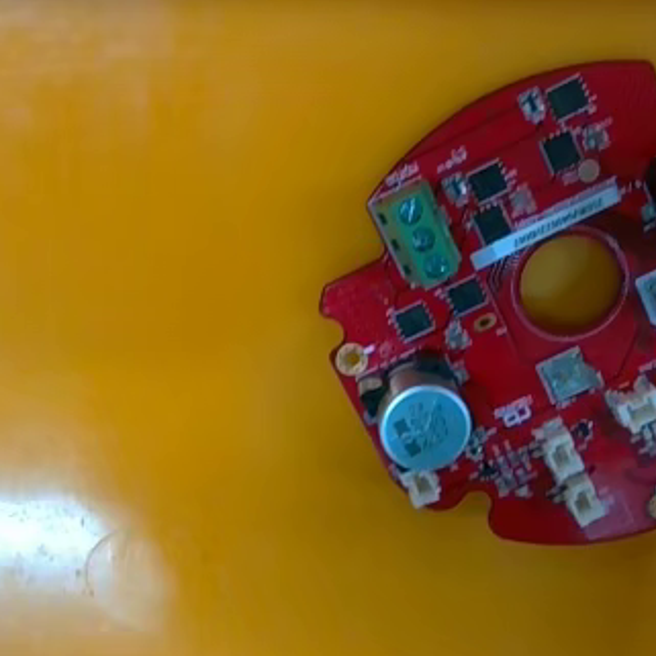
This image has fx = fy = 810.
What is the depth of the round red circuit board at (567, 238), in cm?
15.2
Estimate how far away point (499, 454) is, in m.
0.154
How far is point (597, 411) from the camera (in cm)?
15.0
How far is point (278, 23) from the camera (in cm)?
13.3
